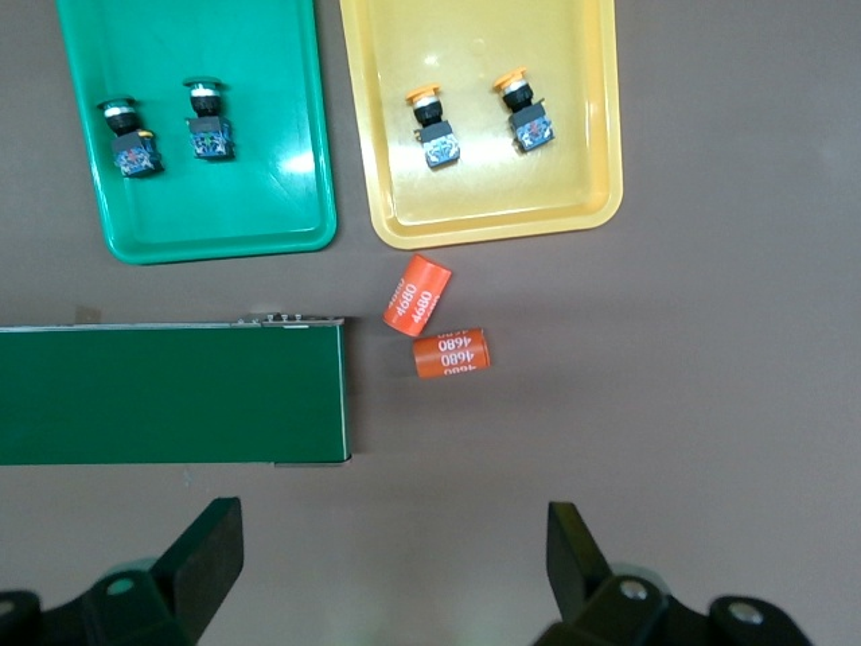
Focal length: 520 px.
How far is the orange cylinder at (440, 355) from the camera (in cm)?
57.1
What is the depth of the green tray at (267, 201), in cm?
54.4
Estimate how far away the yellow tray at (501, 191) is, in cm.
53.6
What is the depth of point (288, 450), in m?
0.56
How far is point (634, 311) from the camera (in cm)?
58.9
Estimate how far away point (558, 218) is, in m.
0.56
